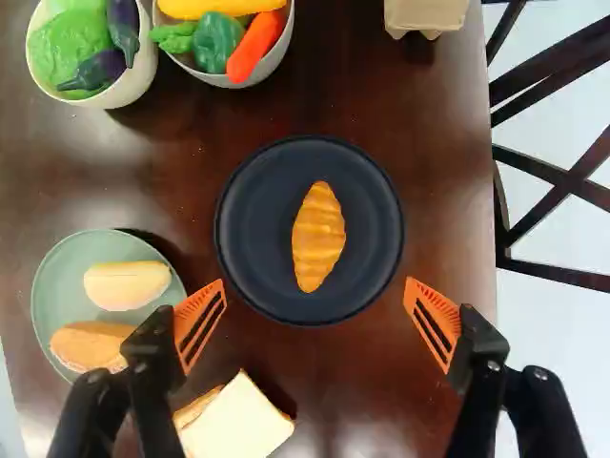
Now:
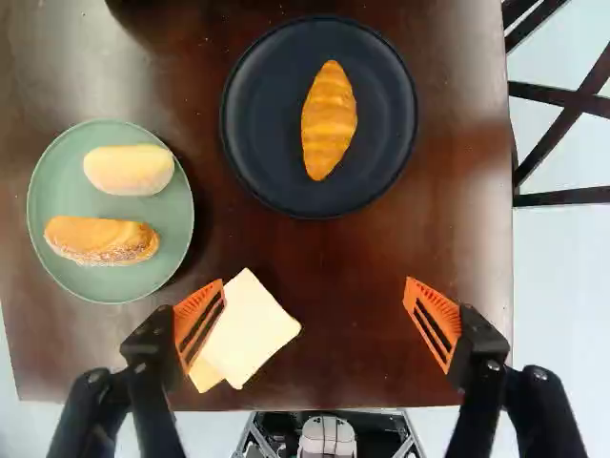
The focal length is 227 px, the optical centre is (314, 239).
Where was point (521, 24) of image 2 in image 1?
[514, 101]
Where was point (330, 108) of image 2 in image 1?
[318, 235]
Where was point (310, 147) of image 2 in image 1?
[300, 268]
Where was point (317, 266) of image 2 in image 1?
[310, 367]
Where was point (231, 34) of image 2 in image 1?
[223, 146]
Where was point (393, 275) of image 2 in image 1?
[384, 377]
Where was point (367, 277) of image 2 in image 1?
[358, 377]
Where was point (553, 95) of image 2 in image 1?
[543, 171]
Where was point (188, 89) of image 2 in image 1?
[183, 197]
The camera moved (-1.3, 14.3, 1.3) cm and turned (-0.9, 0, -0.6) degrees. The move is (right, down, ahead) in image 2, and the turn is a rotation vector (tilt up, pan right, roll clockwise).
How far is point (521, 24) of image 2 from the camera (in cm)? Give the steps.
In image 1: (514, 101)
Lens distortion: too large to triangulate
Depth by eye ≈ 39.0 cm
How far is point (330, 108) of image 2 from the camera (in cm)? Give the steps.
In image 1: (318, 235)
Lens distortion: small
With the camera's turn undone = (318, 235) rotated by (0.9, 0, 0.6) degrees = (318, 231)
Shift in y = 231 - 108 = 123 px
Pixels from centre = 231 - 239 = -8 px
Depth = (focal length · move down - pixels from centre · move ahead) / shift = (227 · 14.3 - (-8) · 1.3) / 123 = (3246.1 - (-10.4)) / 123 = 3256.5 / 123 = 26.5 cm
